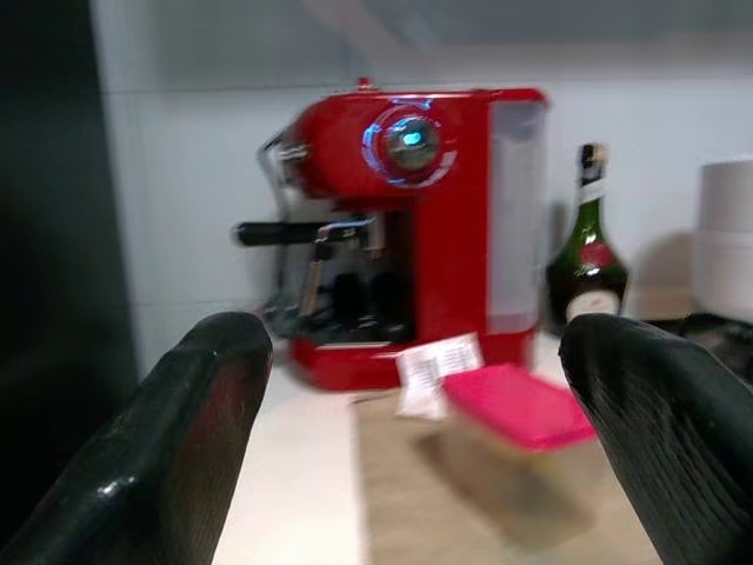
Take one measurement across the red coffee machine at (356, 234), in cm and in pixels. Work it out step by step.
Actual span ~ 31.4 cm
Opposite edges: (235, 230), (536, 242)
Apparent span = sqrt((536 - 235)**2 + (242 - 230)**2) = 301 px
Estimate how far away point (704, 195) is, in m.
0.530
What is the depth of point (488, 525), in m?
0.269
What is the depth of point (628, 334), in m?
0.081
